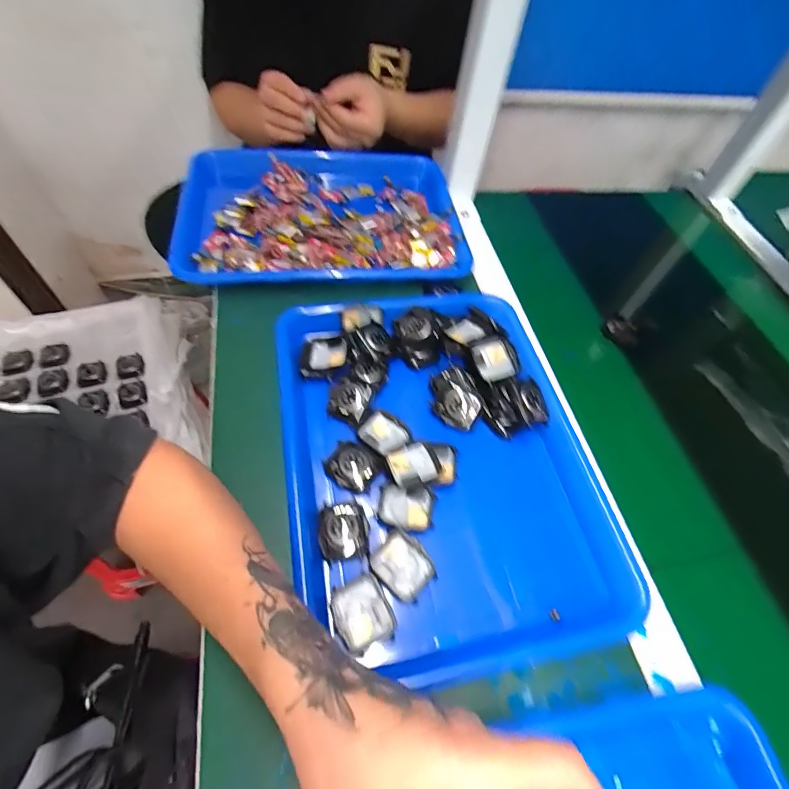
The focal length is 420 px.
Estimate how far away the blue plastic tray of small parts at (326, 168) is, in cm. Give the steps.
Edges: (172, 226), (460, 224)
True span ≈ 36.8 cm
Span in pixels = √((460 − 172)² + (226 − 224)²) = 288 px
Distance = focal length × true span ÷ span in pixels = 420 × 36.8 ÷ 288 = 53.7 cm
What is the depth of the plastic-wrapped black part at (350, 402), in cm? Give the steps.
Edges: (359, 381), (339, 420)
True span ≈ 4.0 cm
Span in pixels = √((359 − 339)² + (420 − 381)²) = 44 px
Distance = focal length × true span ÷ span in pixels = 420 × 4.0 ÷ 44 = 38.2 cm
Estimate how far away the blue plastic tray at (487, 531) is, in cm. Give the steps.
Edges: (459, 293), (459, 681)
True span ≈ 33.7 cm
Span in pixels = 681 − 293 = 388 px
Distance = focal length × true span ÷ span in pixels = 420 × 33.7 ÷ 388 = 36.5 cm
